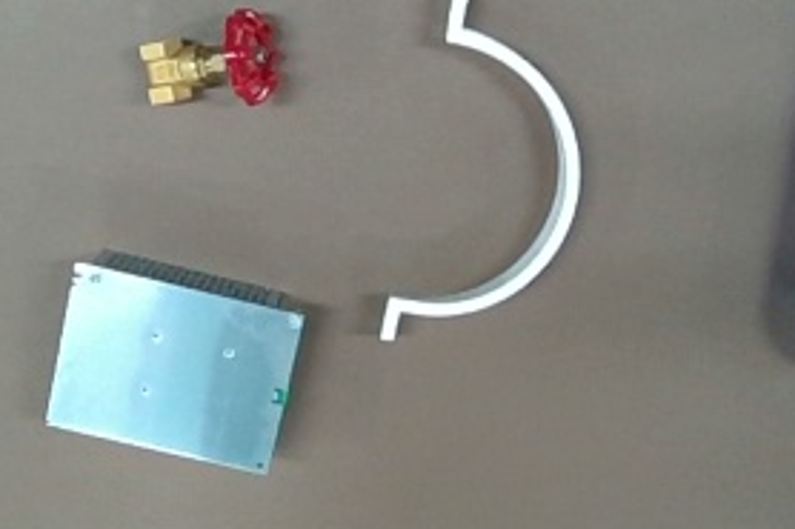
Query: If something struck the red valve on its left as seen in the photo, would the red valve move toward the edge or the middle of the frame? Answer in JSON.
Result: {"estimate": "the middle"}
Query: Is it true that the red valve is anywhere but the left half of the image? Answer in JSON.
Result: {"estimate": "no"}
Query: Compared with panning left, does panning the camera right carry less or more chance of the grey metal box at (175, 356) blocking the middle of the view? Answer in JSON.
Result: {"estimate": "less"}
